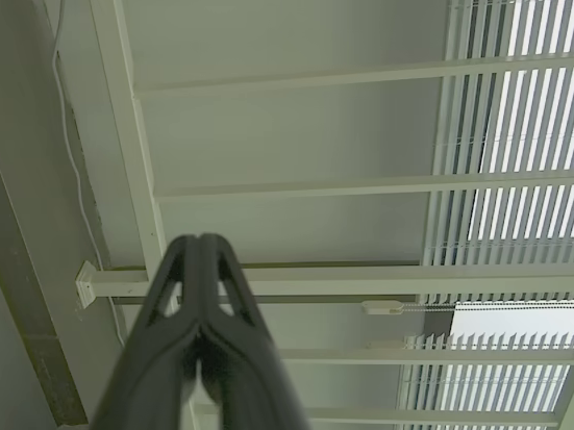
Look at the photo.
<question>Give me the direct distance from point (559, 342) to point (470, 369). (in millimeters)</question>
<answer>Best guess: 179 mm.</answer>
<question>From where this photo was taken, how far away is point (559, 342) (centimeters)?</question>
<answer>I'd say 115.0 cm.</answer>
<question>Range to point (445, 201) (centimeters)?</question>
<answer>Roughly 98.2 cm from the viewpoint.</answer>
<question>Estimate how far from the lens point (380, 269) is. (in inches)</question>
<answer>39.6 in or so.</answer>
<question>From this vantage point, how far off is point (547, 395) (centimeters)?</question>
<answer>Estimated at 121.1 cm.</answer>
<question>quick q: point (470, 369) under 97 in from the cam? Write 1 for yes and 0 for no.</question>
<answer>1</answer>
